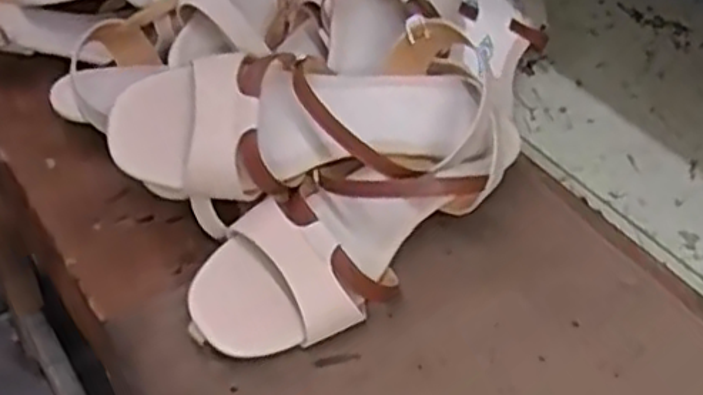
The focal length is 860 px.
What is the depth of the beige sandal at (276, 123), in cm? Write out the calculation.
Endpoints: (106, 130), (486, 145)
Physical size ≈ 22.9 cm
Apparent size = √((486 − 106)² + (145 − 130)²) = 380 px
Distance = focal length × physical size / apparent size = 860 × 22.9 / 380 = 51.8 cm
